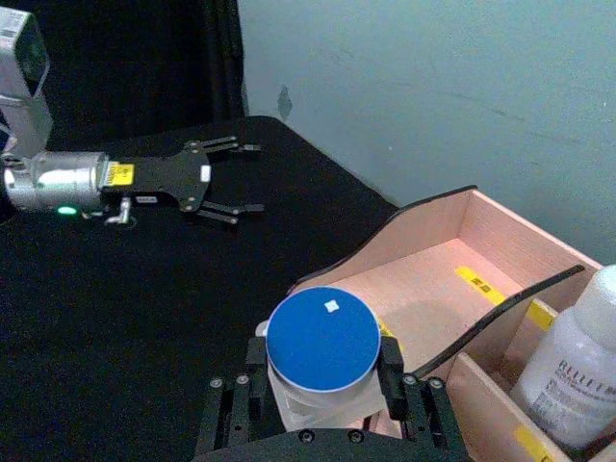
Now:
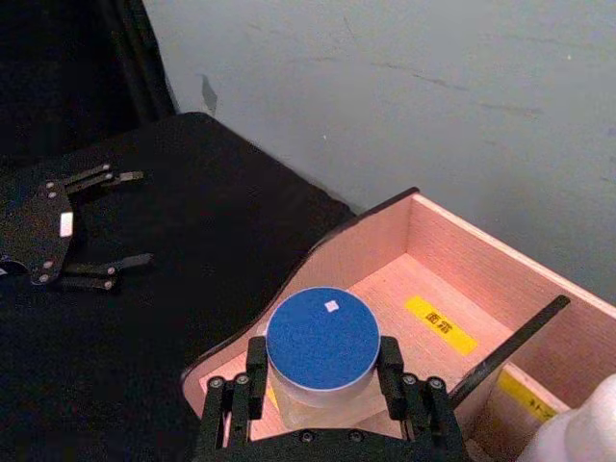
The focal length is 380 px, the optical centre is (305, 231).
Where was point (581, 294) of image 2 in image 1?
[594, 263]
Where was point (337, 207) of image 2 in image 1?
[390, 209]
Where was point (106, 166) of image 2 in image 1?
[233, 138]
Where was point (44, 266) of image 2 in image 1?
[189, 199]
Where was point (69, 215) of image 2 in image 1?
[207, 167]
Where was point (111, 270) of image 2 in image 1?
[235, 211]
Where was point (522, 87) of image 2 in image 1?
[566, 121]
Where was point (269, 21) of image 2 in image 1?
[360, 49]
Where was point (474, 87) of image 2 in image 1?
[528, 118]
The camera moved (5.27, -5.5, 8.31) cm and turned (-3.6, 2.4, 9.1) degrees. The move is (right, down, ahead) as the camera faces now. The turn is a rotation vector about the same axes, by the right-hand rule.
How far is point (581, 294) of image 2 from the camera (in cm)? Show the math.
Same point in image 1: (594, 263)
Lens distortion: small
Without the rotation = (594, 263) rotated by (3.6, -2.4, -9.1) degrees = (569, 195)
Shift in y = 195 - 294 = -99 px
Pixels from centre = 195 - 231 = -36 px
Depth = (focal length × move down - pixels from centre × move ahead) / shift = (380 × (-5.5) - (-36) × 8.31) / (-99) = (-2090 - (-299.16)) / (-99) = -1790.84 / (-99) = 18.1 cm
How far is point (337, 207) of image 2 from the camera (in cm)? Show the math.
Same point in image 1: (390, 209)
Lens distortion: small
Without the rotation = (390, 209) rotated by (3.6, -2.4, -9.1) degrees = (368, 173)
Shift in y = 173 - 207 = -34 px
Pixels from centre = 173 - 231 = -58 px
Depth = (focal length × move down - pixels from centre × move ahead) / shift = (380 × (-5.5) - (-58) × 8.31) / (-34) = (-2090 - (-481.98)) / (-34) = -1608.02 / (-34) = 47.3 cm
